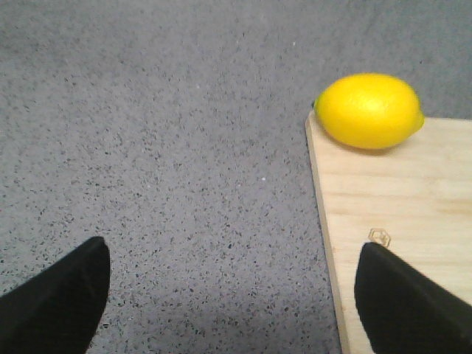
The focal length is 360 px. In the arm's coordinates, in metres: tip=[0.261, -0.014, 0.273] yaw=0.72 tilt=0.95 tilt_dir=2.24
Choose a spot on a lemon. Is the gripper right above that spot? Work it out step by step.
Lemon: at (367, 110)
Spot straight below the gripper: (209, 341)
Error right in the image: about 0.116 m
Error up in the image: about 0.164 m
Image right, in the arm's axes = (cos(yaw), sin(yaw)) = (cos(0.72), sin(0.72)) = (0.752, 0.659)
Image up, in the arm's axes = (-sin(yaw), cos(yaw)) = (-0.659, 0.752)
Move = error right * image right + error up * image up = 0.116 * (0.752, 0.659) + 0.164 * (-0.659, 0.752) = (-0.021, 0.200) m
Goal = tip + move = (0.261, -0.014) + (-0.021, 0.200) = (0.240, 0.186) m
Length of the move = sqrt((-0.021)^2 + 0.200^2) = 0.201 m
Lined up (within 0.02 m)? 0.201 >= 0.02, so no
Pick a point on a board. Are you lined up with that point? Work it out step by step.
Board: at (402, 197)
Spot straight below the gripper: (209, 341)
Error right in the image: about 0.159 m
Error up in the image: about 0.115 m
Image right, in the arm's axes = (cos(yaw), sin(yaw)) = (cos(0.72), sin(0.72)) = (0.752, 0.659)
Image up, in the arm's axes = (-sin(yaw), cos(yaw)) = (-0.659, 0.752)
Move = error right * image right + error up * image up = 0.159 * (0.752, 0.659) + 0.115 * (-0.659, 0.752) = (0.044, 0.191) m
Goal = tip + move = (0.261, -0.014) + (0.044, 0.191) = (0.305, 0.177) m
Length of the move = sqrt(0.044^2 + 0.191^2) = 0.196 m
Lined up (within 0.02 m)? 0.196 >= 0.02, so no
